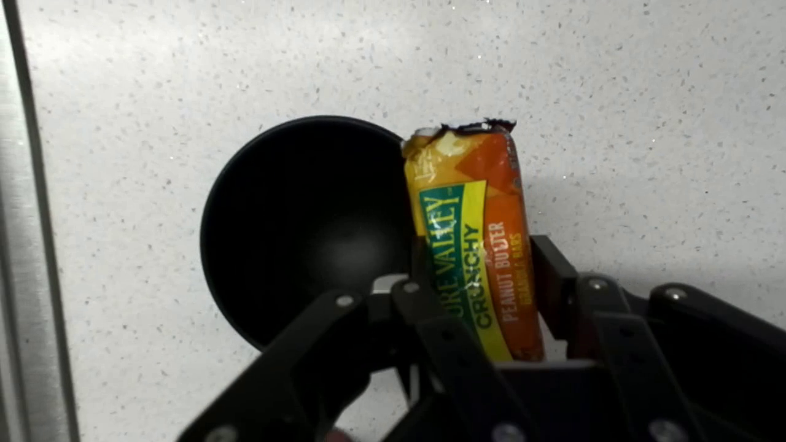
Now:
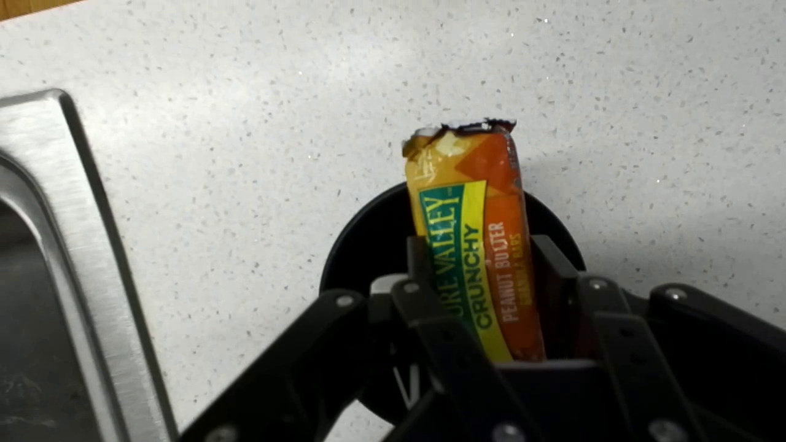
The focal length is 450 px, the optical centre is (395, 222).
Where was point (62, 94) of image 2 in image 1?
out of view
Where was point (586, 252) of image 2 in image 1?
hidden
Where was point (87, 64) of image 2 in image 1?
out of view
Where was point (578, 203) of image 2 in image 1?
hidden
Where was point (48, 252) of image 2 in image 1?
out of view
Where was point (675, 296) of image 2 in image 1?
on the gripper
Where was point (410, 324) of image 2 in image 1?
on the gripper
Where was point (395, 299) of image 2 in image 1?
on the gripper
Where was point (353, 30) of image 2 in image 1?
out of view
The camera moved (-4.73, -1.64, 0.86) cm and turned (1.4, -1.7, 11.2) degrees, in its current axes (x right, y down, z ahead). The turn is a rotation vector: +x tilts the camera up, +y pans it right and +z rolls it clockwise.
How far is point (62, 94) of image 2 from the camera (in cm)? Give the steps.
In image 1: out of view, so can't triangulate
Depth ≈ 25.7 cm
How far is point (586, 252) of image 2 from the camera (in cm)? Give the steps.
In image 1: hidden, so can't triangulate
Depth ≈ 26.1 cm
